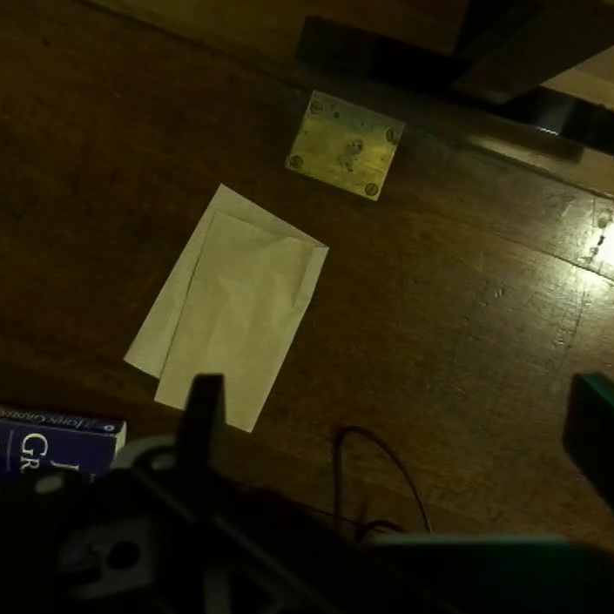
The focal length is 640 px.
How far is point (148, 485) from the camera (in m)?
0.109
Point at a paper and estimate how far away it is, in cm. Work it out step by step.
Pixel: (232, 301)
Edge pixels: (180, 407), (281, 220)
Span in the image = √((281 - 180)² + (407 - 220)²) = 213 px
Actual span ≈ 17.7 cm
Depth = focal length × actual span / span in the image = 640 × 17.7 / 213 = 53.2 cm
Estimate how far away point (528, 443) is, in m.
0.548
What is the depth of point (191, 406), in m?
0.139
